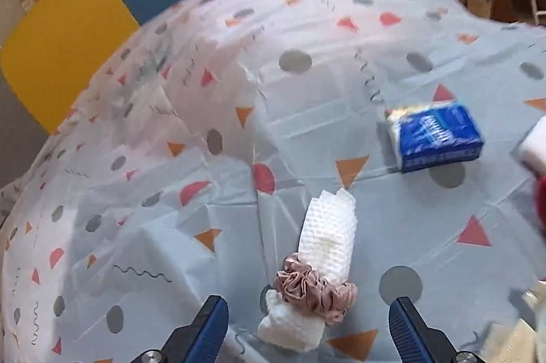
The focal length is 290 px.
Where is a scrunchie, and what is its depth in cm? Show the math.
Location: (300, 285)
Edge pixels: (278, 271), (348, 308)
Span in the image = √((348 - 278)² + (308 - 271)²) = 79 px
Actual span ≈ 4.8 cm
Depth = focal length × actual span / span in the image = 290 × 4.8 / 79 = 17.6 cm
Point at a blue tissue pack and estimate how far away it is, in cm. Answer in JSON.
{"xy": [433, 135], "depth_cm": 19.6}
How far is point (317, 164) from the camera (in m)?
0.220
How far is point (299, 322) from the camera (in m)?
0.168
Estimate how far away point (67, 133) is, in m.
0.481
